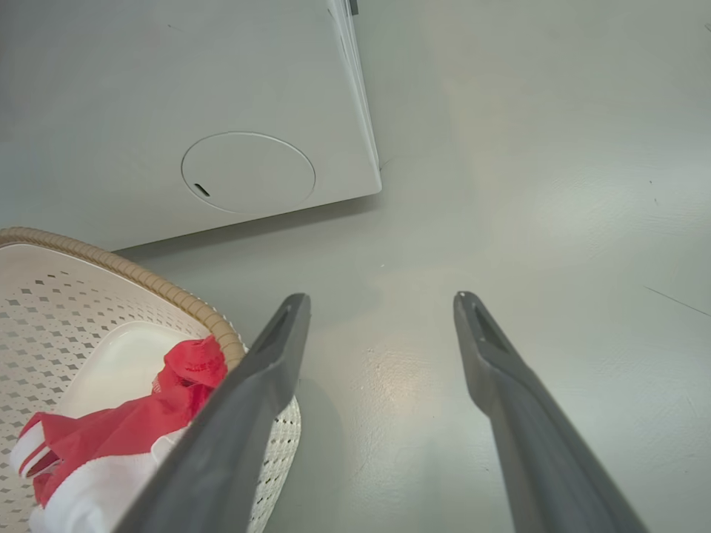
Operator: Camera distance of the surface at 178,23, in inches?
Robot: 9.2 in.
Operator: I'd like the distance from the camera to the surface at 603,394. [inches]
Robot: 10.8 in.
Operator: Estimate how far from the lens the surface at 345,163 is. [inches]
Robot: 13.5 in.
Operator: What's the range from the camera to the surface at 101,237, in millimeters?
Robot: 401 mm.
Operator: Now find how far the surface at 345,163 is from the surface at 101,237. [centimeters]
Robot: 26.6 cm.
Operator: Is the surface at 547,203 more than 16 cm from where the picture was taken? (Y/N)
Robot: Y.
